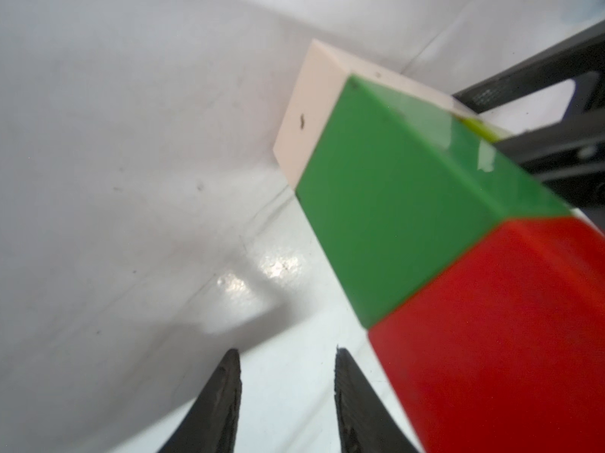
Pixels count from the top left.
- Pixel (148, 280) — depth (millimeters)? No need to be exact.
- 72 millimetres
- Pixel (331, 144) — depth (millimeters)? No need to be exact.
- 62 millimetres
- Pixel (21, 390) — depth (millimeters)? No need to be exact.
- 62 millimetres
- Pixel (249, 234) — depth (millimeters)? No need to be exact.
- 86 millimetres
- Pixel (529, 69) — depth (millimeters)? No need to be exact.
- 89 millimetres
- Pixel (106, 171) — depth (millimeters)? No need to be exact.
- 60 millimetres
- Estimate the camera's range to pixel (75, 409). I need it in millimeters. No need to be exact.
- 70 millimetres
